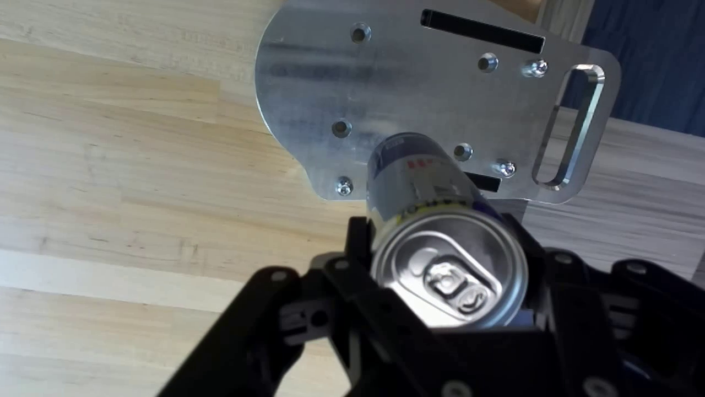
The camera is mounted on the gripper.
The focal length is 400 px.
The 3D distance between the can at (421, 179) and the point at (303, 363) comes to 28.2 centimeters.
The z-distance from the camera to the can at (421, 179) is 16.6 centimeters.
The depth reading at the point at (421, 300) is 14.6 centimeters.
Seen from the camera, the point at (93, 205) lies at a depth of 32.7 centimeters.
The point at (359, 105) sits 31.6 centimeters from the camera.
